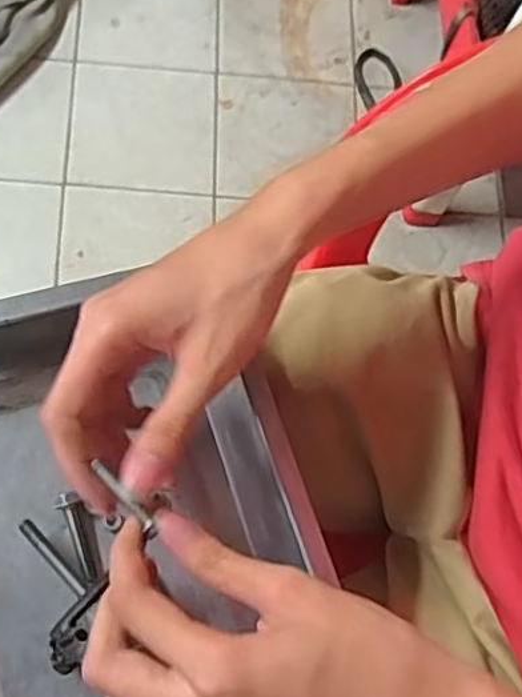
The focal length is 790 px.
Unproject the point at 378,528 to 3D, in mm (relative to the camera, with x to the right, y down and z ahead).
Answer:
(77, 119, 520)

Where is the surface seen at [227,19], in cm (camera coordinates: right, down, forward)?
(-5.6, -49.7, 124.6)

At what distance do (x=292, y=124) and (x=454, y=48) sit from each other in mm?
269

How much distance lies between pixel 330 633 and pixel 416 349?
0.210 meters

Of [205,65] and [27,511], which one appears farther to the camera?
[205,65]

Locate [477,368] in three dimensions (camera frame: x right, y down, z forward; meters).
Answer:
(0.125, 0.013, 0.472)

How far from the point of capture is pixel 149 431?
31.9 centimetres

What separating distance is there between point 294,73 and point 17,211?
0.472 meters

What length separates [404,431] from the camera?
472 millimetres

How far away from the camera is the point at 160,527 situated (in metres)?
0.312

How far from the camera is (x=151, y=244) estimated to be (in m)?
1.098

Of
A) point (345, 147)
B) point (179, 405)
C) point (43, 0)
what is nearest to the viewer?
point (179, 405)

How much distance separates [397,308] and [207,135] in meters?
0.770

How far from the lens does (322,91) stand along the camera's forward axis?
1.234 metres

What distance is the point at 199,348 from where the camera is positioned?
320 millimetres

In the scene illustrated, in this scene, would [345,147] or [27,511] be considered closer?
[345,147]

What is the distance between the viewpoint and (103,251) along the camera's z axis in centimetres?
108.1

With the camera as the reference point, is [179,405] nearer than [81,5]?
Yes

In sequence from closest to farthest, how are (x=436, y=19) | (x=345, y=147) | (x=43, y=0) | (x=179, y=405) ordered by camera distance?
(x=179, y=405), (x=345, y=147), (x=43, y=0), (x=436, y=19)

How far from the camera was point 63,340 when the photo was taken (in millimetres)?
421

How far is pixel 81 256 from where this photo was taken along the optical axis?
107.3cm

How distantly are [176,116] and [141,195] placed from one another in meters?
0.139

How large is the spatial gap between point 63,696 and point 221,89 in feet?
3.258
